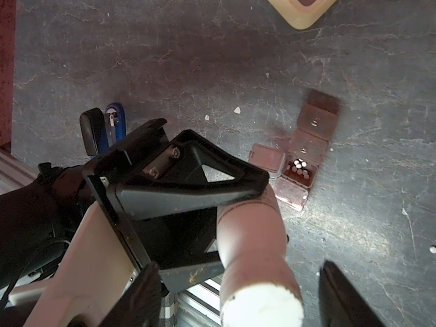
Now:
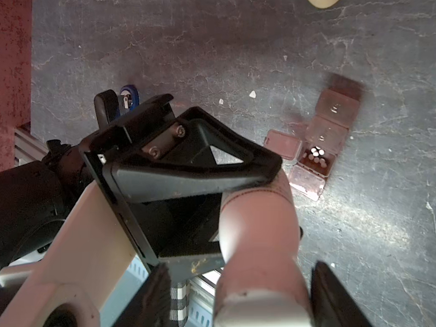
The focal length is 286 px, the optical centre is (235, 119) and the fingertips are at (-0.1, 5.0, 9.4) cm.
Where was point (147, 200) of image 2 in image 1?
[149, 217]
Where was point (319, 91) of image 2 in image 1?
[299, 106]
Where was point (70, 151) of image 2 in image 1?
[63, 173]
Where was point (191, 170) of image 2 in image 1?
[189, 188]
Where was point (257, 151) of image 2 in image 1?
[247, 169]
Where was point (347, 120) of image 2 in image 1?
[327, 133]
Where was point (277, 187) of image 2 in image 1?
[266, 199]
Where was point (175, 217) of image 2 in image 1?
[171, 232]
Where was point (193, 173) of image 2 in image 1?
[191, 190]
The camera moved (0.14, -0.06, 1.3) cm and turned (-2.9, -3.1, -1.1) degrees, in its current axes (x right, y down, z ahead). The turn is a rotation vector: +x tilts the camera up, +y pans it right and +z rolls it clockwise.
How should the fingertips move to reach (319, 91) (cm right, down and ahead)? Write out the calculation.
Same point in image 1: (299, 106)
Lens distortion: small
Without the rotation = (299, 106) rotated by (2.9, 3.1, 1.1) degrees = (316, 93)
Shift in x = 316 - 319 = -3 px, too small to triangulate
Depth by eye ≈ 32.3 cm
Right of the camera ≈ 9.4 cm
Down from the camera ≈ -3.0 cm
Offset = (right, down, depth) - fingertips = (9.4, -3.0, 32.3) - (-0.1, 5.0, 9.4) = (9.5, -8.0, 22.9) cm
If I closed now, would that point be between the fingertips? no
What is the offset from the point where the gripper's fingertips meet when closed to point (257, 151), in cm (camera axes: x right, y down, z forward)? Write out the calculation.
Same point in image 1: (247, 169)
Lens distortion: small
Without the rotation = (247, 169) rotated by (2.9, 3.1, 1.1) degrees = (262, 155)
Shift in x = 262 - 257 = 5 px, too small to triangulate
Depth by eye ≈ 14.1 cm
Right of the camera = (x - centre x) * depth / focal length = (257 - 235) * 14.1 / 286 = 1.1 cm
Down from the camera = (y - centre y) * depth / focal length = (151 - 119) * 14.1 / 286 = 1.6 cm
Offset = (right, down, depth) - fingertips = (1.1, 1.6, 14.1) - (-0.1, 5.0, 9.4) = (1.2, -3.4, 4.7) cm
If I closed now, would that point be between the fingertips? no
